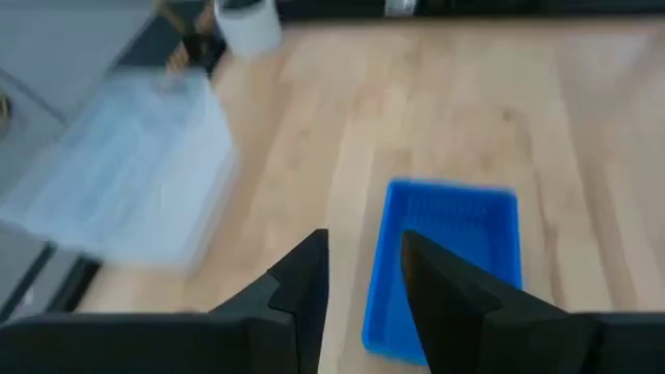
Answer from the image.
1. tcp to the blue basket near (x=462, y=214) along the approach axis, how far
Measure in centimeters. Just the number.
20.5
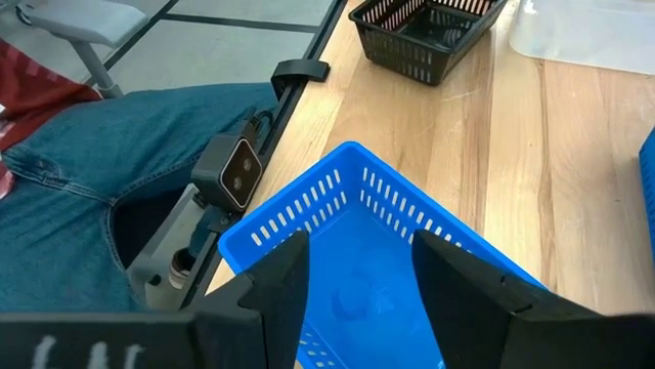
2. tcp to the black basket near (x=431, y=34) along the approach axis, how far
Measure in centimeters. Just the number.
31.6
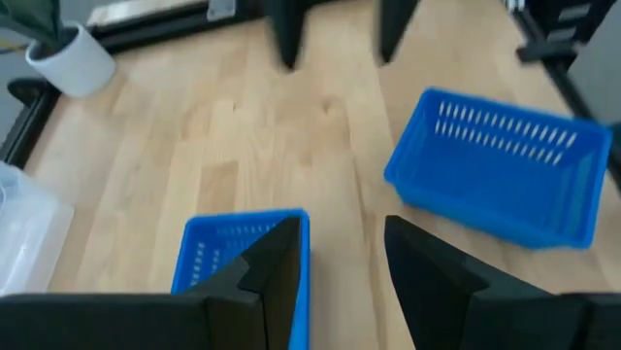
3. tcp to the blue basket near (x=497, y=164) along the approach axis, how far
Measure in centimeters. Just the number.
20.0
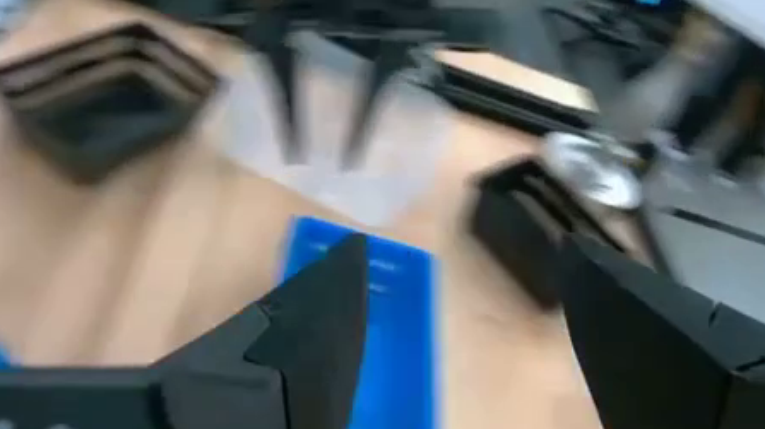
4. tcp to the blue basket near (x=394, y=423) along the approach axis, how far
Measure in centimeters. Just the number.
18.9
